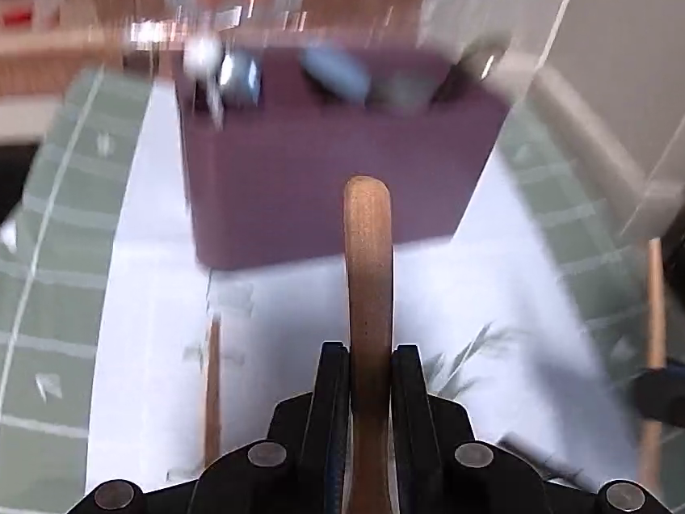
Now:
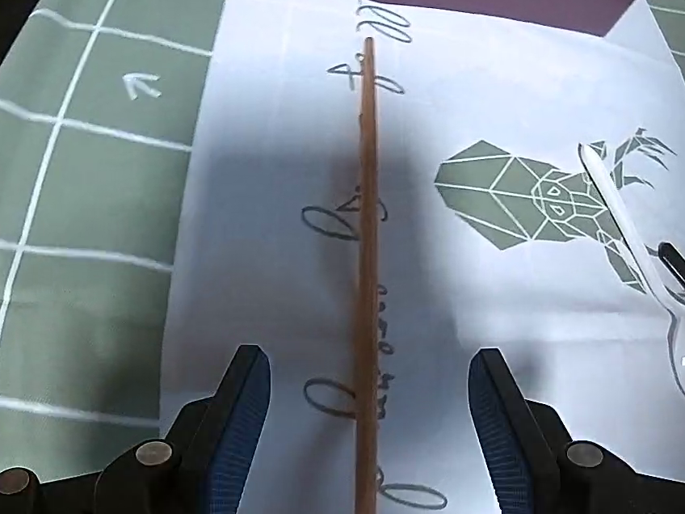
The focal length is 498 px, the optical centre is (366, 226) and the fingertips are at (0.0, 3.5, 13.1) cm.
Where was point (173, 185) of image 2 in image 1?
[78, 463]
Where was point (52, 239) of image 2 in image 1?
[5, 502]
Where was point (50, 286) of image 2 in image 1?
out of view
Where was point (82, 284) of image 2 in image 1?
out of view
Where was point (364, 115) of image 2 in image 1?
[210, 396]
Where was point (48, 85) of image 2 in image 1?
out of view
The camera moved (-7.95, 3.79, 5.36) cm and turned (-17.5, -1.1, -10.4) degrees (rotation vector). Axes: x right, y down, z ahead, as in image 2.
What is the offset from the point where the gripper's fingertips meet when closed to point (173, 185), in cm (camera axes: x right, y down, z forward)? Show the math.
Match in image 1: (78, 463)
Lens distortion: too large to triangulate
Depth ≈ 15.4 cm
Right of the camera ≈ -6.3 cm
Down from the camera ≈ -1.3 cm
Offset = (right, down, depth) - fingertips = (-6.3, -1.3, 15.4) - (0.0, 3.5, 13.1) = (-6.3, -4.8, 2.3) cm
If I closed now, would that point be between the fingertips? no
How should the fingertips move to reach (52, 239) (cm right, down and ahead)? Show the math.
Match in image 1: (5, 502)
Lens distortion: too large to triangulate
Depth ≈ 12.7 cm
Right of the camera ≈ -9.4 cm
Down from the camera ≈ 0.4 cm
Offset = (right, down, depth) - fingertips = (-9.4, 0.4, 12.7) - (0.0, 3.5, 13.1) = (-9.4, -3.1, -0.4) cm
If I closed now, would that point be between the fingertips? no
